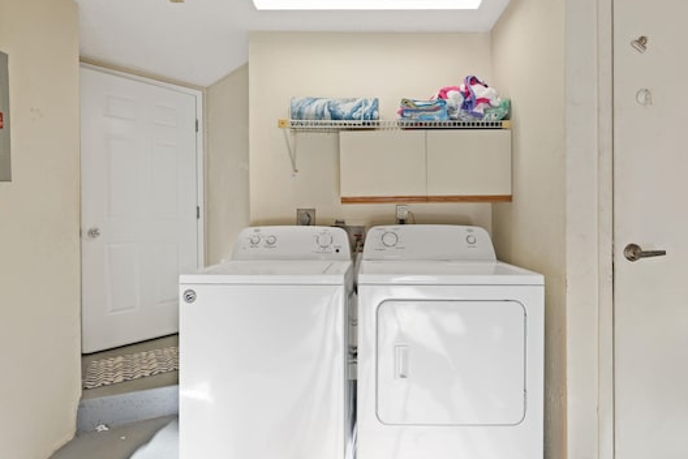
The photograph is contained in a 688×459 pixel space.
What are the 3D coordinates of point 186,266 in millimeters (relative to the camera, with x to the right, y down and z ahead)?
(-1165, 274, 3365)

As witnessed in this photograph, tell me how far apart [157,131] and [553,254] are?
2.69 m

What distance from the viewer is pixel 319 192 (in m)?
2.61

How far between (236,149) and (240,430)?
83.5 inches

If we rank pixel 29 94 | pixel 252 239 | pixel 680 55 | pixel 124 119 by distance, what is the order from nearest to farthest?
pixel 680 55, pixel 29 94, pixel 252 239, pixel 124 119

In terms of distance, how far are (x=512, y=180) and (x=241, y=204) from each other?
6.33 ft

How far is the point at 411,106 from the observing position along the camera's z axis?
223 cm

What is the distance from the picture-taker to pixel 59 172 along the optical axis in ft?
6.90

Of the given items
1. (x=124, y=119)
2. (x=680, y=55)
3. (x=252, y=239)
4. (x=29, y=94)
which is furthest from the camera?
(x=124, y=119)

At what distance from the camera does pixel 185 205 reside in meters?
3.31

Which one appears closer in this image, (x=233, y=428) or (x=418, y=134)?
(x=233, y=428)

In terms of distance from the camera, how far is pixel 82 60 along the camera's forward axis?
9.21 feet

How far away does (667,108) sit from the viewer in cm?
157

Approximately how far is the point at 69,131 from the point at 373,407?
6.18 ft

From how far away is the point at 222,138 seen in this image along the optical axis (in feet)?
11.0

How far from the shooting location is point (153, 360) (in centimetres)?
277

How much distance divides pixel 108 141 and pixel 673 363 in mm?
3226

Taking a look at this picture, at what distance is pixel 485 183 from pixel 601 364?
3.24ft

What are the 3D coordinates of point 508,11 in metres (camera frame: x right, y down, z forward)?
(0.84, -1.11, 2.19)

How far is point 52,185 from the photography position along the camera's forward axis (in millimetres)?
2067

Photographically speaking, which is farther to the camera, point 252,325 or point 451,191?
point 451,191

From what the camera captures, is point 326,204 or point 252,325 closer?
point 252,325

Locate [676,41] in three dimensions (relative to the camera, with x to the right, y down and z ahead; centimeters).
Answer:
(123, -69, 156)
